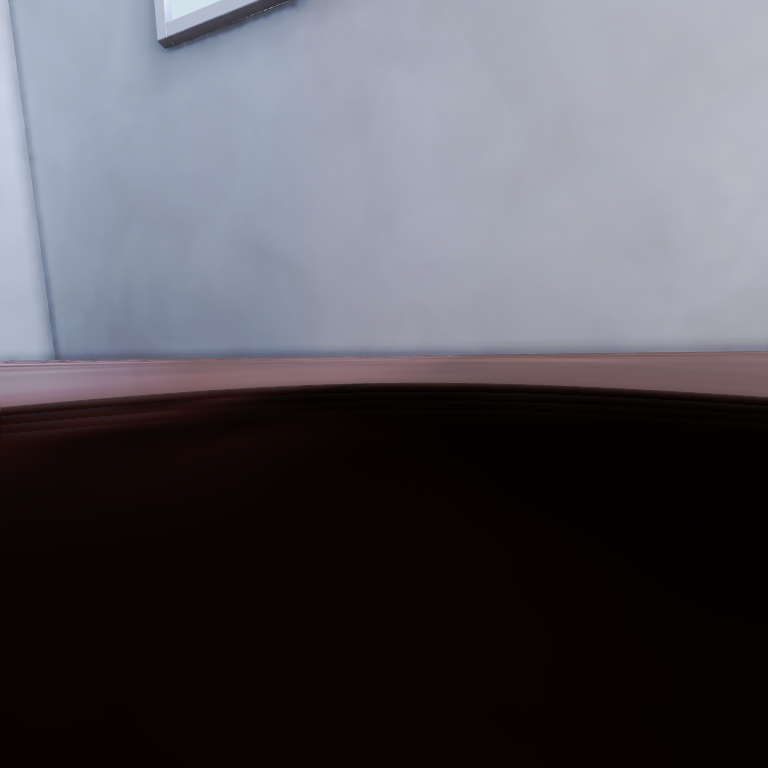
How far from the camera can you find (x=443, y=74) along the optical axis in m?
0.69

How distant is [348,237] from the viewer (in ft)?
2.60

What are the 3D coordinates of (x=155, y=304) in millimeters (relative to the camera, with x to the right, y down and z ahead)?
(-806, -280, 997)

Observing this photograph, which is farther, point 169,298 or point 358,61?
point 169,298

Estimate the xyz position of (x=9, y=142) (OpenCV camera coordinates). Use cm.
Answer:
(-137.8, -88.9, 104.0)

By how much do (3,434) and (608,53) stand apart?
1.13 metres

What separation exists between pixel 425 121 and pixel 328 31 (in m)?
0.37

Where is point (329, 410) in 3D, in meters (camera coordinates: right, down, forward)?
(-0.052, 0.025, 0.270)

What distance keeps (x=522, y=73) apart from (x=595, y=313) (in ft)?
1.88

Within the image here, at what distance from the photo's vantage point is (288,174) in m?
0.82

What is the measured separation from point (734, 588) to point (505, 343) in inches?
27.80

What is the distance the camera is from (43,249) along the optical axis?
43.96 inches

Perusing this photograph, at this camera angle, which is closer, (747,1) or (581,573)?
(581,573)

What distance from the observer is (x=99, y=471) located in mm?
131

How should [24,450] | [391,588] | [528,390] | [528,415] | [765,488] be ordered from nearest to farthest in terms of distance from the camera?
[391,588], [765,488], [24,450], [528,415], [528,390]

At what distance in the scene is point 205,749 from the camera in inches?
1.48

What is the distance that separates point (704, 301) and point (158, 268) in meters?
1.53

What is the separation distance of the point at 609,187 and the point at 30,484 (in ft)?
3.12

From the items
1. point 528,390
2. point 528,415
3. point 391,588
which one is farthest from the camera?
point 528,390

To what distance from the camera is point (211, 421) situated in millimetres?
230

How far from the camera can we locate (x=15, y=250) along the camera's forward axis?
1.06m

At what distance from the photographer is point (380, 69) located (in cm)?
72.4

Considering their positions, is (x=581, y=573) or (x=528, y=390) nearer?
(x=581, y=573)
